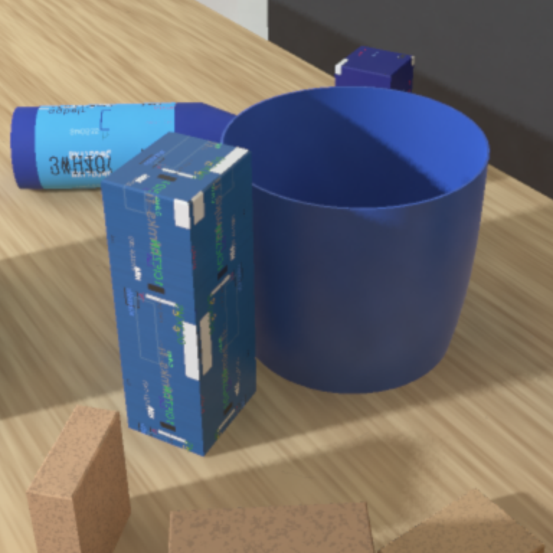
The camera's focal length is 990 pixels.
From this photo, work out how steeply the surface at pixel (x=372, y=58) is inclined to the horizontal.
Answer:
around 0°
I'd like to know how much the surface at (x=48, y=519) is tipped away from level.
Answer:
around 90°
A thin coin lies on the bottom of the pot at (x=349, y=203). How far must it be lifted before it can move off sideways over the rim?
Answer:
around 10.3 centimeters
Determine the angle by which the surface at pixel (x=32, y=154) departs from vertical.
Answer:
around 18°
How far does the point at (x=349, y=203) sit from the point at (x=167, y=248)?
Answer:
around 18.2 centimeters
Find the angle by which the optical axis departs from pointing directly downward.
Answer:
around 55°
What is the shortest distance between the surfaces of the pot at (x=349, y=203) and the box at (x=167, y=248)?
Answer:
around 0.7 centimeters
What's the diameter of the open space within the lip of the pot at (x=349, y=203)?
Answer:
around 12.1 centimeters
